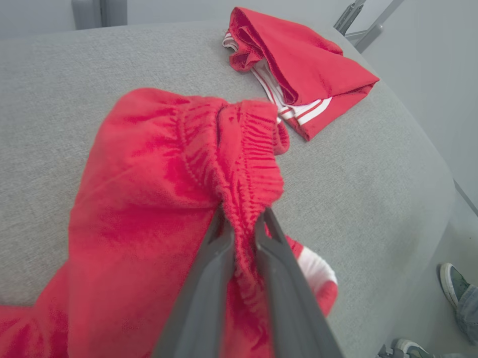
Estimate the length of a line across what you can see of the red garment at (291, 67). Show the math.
Actual span ≈ 20.7 cm
Opposite edges: (230, 18), (345, 111)
Span in the image = √((345 − 230)² + (111 − 18)²) = 148 px
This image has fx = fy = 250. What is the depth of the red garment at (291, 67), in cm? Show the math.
Distance = focal length × actual span ÷ span in the image = 250 × 20.7 ÷ 148 = 35.0 cm
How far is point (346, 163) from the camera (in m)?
0.329
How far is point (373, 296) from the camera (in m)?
0.274
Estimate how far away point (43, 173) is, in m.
0.181
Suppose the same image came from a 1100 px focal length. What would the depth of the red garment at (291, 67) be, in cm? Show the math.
Distance = focal length × actual span ÷ span in the image = 1100 × 20.7 ÷ 148 = 153.9 cm
